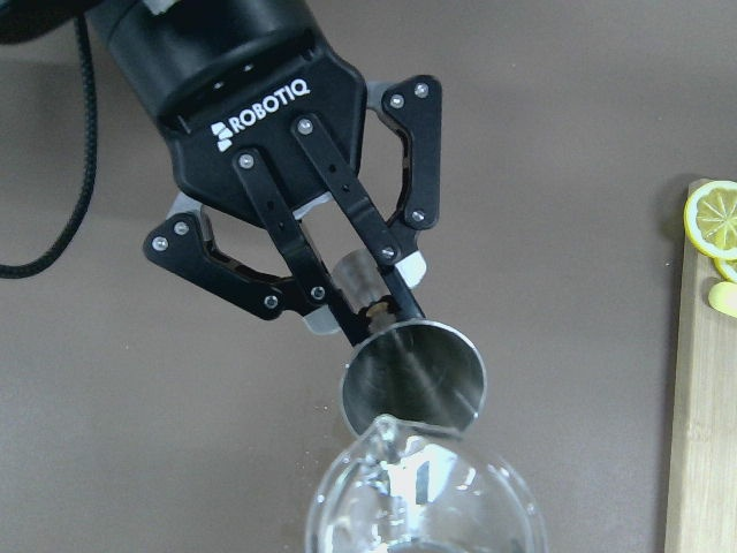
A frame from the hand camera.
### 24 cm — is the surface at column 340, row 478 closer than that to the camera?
Yep.

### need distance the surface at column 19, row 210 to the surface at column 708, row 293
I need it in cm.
50.9

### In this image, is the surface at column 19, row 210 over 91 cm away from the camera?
Nope.

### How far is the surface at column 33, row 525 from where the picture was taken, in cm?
37.4

